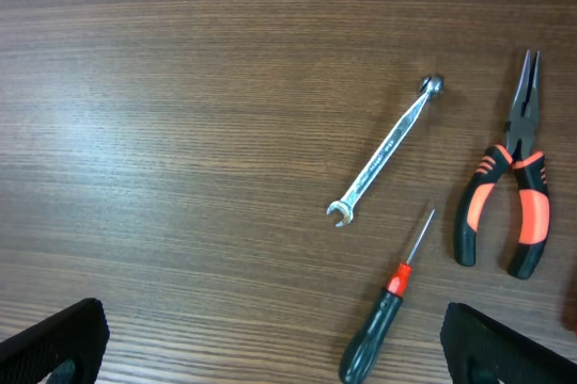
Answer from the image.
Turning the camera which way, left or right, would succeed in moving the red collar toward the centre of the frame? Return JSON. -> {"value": "right"}
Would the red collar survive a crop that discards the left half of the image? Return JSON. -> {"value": "yes"}
